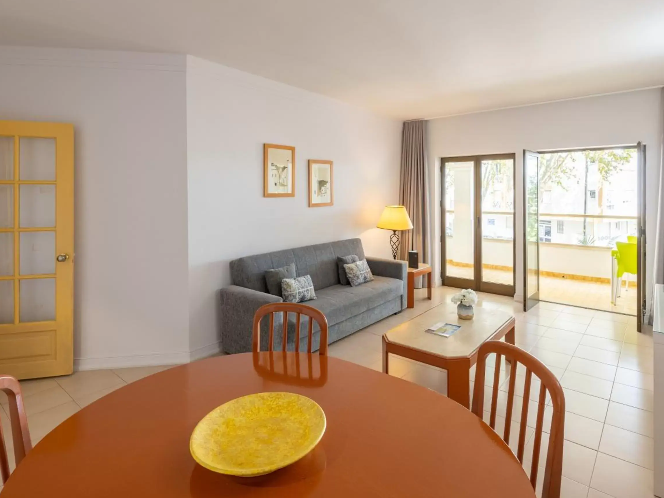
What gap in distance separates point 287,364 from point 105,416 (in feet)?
2.22

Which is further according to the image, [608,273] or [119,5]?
[608,273]

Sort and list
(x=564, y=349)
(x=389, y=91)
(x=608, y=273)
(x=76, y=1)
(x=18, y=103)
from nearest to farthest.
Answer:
(x=76, y=1) → (x=18, y=103) → (x=564, y=349) → (x=389, y=91) → (x=608, y=273)

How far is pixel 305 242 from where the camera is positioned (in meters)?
4.90

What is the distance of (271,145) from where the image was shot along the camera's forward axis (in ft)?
14.3

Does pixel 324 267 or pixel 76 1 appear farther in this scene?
pixel 324 267

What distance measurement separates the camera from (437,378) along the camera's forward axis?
337 centimetres

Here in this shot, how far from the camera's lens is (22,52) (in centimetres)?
328

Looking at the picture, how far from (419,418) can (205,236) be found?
9.79 feet

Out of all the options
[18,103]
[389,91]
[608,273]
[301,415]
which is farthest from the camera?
[608,273]

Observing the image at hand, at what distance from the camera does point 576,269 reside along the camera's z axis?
6.81 m

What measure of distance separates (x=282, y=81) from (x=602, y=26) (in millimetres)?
2853

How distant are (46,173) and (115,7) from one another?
1467 mm

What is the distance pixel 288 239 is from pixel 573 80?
11.4ft

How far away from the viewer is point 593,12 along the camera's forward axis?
2732 millimetres

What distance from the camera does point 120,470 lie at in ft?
3.49

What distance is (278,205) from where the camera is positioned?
4.53 metres

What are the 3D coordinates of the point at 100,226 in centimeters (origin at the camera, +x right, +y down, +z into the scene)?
(-194, -19, 350)

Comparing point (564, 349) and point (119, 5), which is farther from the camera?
point (564, 349)

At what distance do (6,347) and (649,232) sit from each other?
6.49 metres

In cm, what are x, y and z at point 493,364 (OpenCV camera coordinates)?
(143, 102, 362)

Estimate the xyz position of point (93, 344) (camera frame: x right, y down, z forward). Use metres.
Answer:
(-2.02, 0.80, 3.54)

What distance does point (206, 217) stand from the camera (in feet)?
12.6
